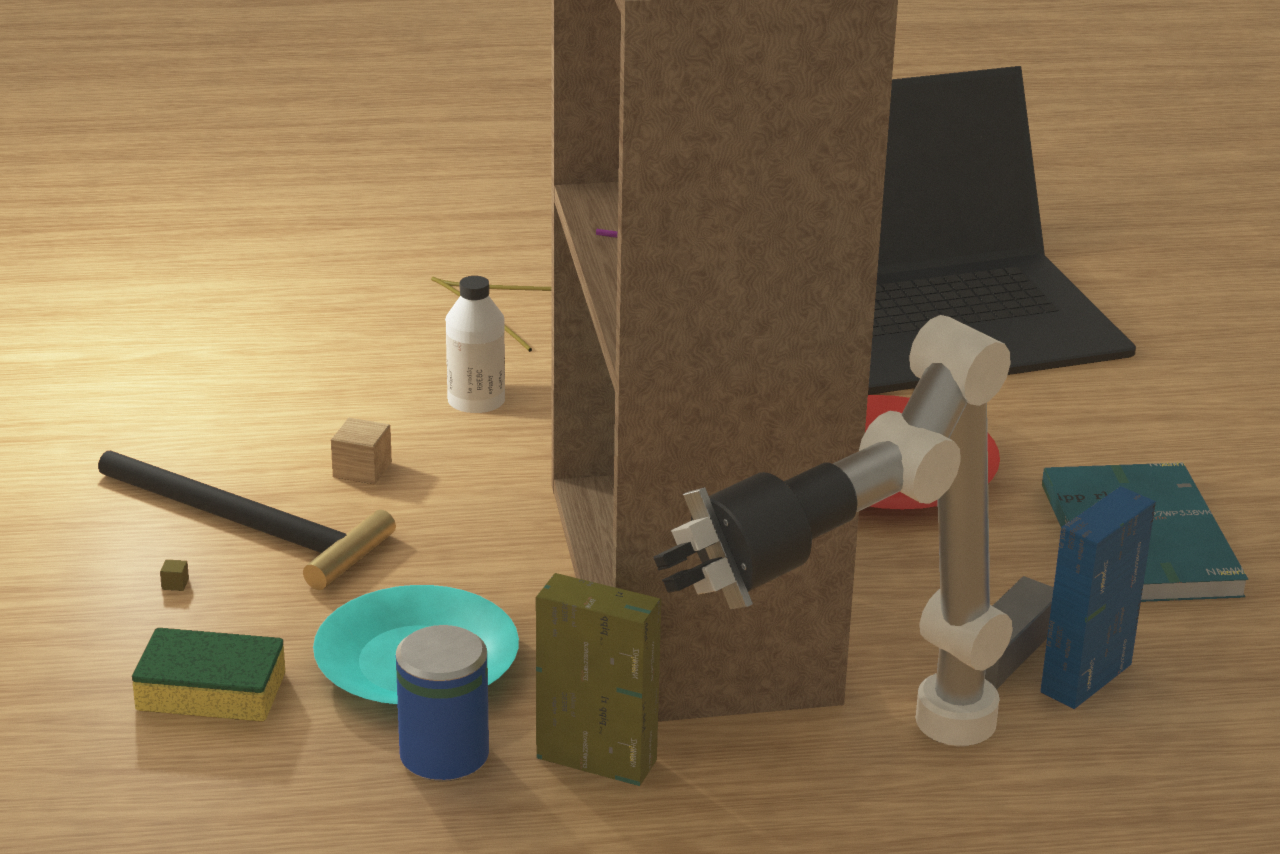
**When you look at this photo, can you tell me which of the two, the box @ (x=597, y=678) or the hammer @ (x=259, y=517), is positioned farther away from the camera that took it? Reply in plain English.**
I think the hammer.

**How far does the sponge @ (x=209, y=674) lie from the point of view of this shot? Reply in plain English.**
Somewhere near 2.05 m.

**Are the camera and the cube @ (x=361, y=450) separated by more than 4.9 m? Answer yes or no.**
no

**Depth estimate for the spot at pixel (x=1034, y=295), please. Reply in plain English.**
2.73 m or so.

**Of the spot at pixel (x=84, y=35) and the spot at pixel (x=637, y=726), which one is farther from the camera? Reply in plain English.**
The spot at pixel (x=84, y=35), it's more distant.

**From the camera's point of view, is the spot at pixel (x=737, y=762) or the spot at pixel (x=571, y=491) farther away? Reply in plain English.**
The more distant is the spot at pixel (x=571, y=491).

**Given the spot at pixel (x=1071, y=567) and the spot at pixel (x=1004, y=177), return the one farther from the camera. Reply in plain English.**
The spot at pixel (x=1004, y=177), it's more distant.

